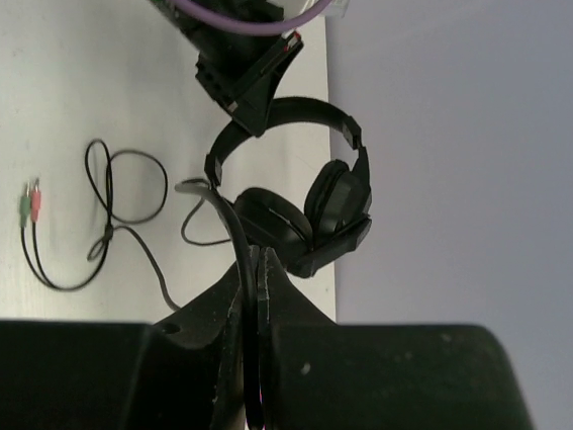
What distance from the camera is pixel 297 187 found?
2.260 ft

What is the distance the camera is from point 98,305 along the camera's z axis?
465mm

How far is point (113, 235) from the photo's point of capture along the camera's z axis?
47.9 cm

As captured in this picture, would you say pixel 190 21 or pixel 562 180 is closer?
pixel 190 21

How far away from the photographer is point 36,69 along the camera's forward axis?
430mm

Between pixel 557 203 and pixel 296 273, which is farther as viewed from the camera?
pixel 557 203

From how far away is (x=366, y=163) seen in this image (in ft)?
1.245

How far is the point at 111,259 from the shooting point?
1.563 feet

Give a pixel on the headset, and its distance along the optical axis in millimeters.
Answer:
[274, 222], 337 millimeters

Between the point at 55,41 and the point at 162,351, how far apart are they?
527 millimetres

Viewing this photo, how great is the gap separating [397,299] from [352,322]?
10.7cm

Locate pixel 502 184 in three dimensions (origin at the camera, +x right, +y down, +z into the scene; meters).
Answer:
(0.290, -0.041, 0.535)

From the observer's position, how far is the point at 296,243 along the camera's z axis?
0.340 meters

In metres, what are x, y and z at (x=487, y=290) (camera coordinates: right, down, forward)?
(0.277, 0.104, 0.549)

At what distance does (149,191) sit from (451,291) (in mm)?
452

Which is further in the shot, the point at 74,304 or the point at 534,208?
the point at 534,208

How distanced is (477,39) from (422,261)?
32.9 cm

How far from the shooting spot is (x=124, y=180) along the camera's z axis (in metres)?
0.491
